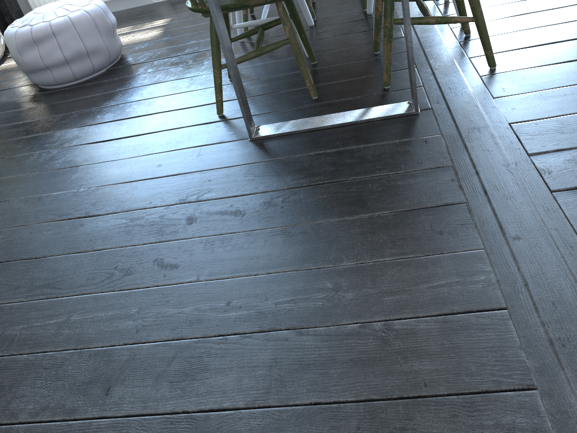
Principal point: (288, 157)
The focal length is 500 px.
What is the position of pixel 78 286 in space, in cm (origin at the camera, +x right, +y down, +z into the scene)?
(-58, 36, 138)

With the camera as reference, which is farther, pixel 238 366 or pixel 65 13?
pixel 65 13

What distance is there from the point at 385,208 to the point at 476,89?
2.27 feet

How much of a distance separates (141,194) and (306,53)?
3.53 ft

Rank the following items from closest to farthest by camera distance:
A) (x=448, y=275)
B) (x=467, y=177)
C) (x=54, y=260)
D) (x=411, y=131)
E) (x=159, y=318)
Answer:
1. (x=448, y=275)
2. (x=159, y=318)
3. (x=467, y=177)
4. (x=54, y=260)
5. (x=411, y=131)

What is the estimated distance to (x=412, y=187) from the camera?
1.41 meters

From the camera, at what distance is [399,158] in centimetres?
154

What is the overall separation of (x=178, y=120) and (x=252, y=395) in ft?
4.43

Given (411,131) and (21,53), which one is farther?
(21,53)

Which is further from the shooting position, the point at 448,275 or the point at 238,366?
the point at 448,275

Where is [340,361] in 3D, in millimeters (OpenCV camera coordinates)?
(105, 415, 1008)

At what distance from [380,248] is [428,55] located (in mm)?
1127

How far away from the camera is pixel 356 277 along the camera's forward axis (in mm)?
1182

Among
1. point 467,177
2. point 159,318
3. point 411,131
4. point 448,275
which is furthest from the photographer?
point 411,131

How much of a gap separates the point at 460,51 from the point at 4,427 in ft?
6.36

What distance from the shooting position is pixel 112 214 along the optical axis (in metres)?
1.63

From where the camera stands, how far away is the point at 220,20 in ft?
5.28

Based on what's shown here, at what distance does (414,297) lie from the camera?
1095 millimetres

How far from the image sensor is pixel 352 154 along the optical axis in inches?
63.5

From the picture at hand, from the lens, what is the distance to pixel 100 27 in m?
2.78

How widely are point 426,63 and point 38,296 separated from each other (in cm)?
162

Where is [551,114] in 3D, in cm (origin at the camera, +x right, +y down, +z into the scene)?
(82, -14, 156)

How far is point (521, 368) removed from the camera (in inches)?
36.0
